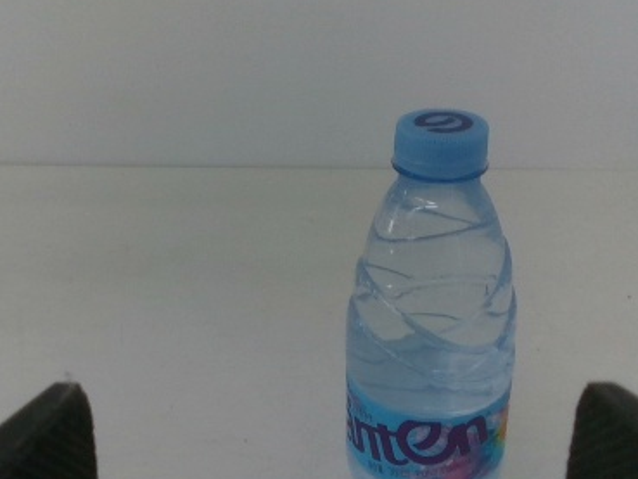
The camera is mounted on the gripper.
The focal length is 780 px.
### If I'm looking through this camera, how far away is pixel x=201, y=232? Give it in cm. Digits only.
54.4

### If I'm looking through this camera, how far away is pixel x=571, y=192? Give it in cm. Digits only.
59.7

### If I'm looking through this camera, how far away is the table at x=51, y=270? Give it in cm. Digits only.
49.5

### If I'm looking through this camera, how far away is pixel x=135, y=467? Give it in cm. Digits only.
34.2

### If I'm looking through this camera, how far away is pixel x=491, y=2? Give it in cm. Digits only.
57.5

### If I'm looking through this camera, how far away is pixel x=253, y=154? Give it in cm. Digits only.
64.9

